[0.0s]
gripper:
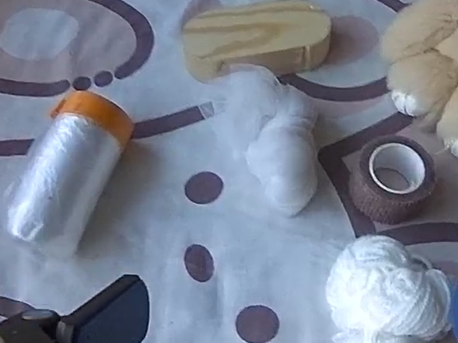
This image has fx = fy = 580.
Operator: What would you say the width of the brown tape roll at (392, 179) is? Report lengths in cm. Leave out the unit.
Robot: 4.4
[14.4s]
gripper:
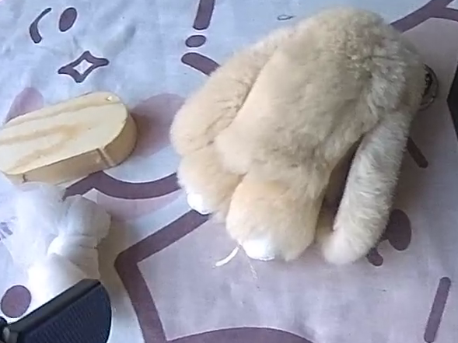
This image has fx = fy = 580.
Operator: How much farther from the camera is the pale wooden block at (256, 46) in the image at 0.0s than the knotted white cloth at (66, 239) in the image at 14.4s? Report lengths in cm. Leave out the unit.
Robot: 5.7
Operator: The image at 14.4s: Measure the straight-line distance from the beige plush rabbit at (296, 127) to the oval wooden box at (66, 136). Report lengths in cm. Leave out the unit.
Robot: 14.9
